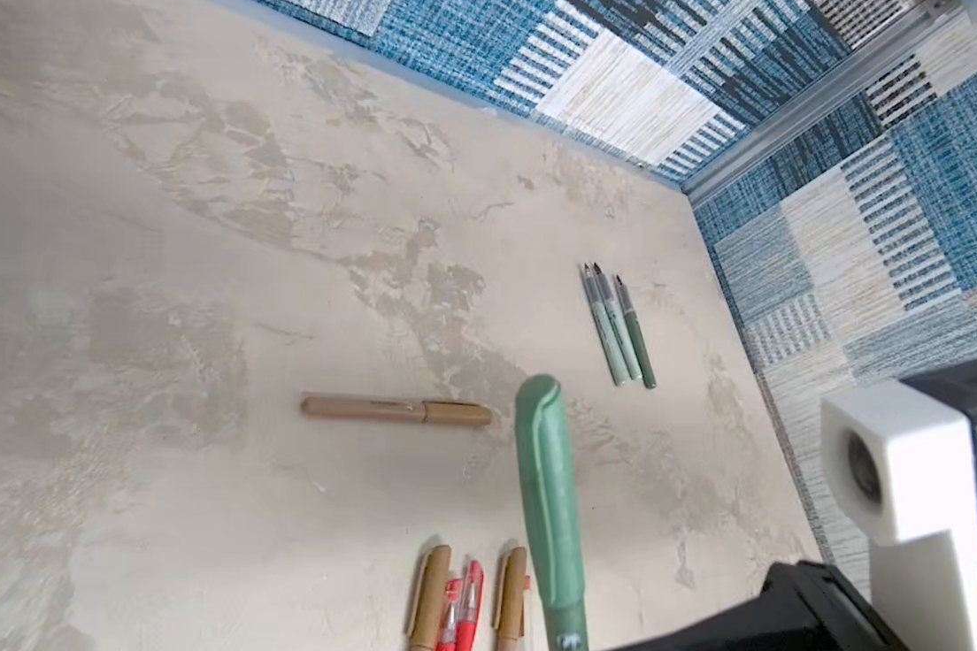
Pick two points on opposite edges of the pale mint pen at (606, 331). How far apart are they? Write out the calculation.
True size ≈ 12.1 cm
Edge pixels: (585, 265), (622, 382)
Apparent size = sqrt((622 - 585)^2 + (382 - 265)^2) = 123 px
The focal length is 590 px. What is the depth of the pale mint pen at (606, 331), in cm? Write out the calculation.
Distance = focal length * true size / apparent size = 590 * 12.1 / 123 = 58.0 cm
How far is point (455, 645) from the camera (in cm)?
35.9
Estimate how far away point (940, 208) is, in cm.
72.0
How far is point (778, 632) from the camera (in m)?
0.18
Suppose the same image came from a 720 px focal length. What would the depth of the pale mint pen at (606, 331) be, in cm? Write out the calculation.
Distance = focal length * true size / apparent size = 720 * 12.1 / 123 = 70.8 cm
